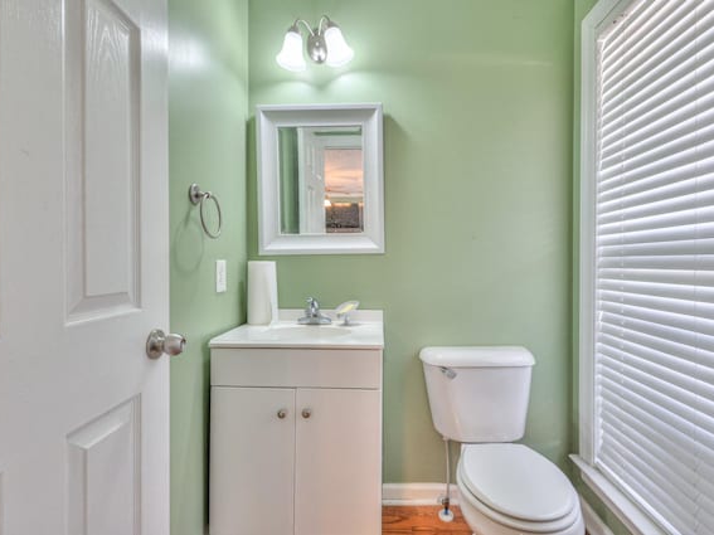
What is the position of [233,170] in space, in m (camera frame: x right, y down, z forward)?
(-0.51, -0.40, 1.45)

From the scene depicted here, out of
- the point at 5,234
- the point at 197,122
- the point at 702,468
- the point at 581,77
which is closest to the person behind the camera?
the point at 5,234

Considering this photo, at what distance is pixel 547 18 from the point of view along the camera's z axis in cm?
147

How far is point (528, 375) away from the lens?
4.39 feet

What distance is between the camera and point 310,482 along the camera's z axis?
1.17 metres

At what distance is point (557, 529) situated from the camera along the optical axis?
90cm

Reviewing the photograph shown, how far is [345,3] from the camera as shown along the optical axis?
1548 mm

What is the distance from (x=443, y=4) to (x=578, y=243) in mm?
1220

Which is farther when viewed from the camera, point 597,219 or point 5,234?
point 597,219

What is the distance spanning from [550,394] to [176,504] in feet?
4.88

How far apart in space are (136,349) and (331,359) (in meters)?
0.61

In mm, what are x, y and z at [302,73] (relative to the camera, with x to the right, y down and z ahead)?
(-243, -886, 1569)

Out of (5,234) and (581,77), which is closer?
(5,234)

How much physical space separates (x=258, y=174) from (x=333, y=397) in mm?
1019

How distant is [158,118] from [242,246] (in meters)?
0.81

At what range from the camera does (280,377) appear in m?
1.18

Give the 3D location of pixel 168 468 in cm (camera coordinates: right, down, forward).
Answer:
(-44, 47, 81)

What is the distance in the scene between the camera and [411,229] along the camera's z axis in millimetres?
1537

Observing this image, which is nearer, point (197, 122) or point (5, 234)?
point (5, 234)

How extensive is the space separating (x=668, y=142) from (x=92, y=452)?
1565 mm

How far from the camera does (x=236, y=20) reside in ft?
4.79

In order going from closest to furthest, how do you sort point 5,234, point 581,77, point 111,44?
point 5,234 → point 111,44 → point 581,77

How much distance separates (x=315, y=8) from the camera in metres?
1.56
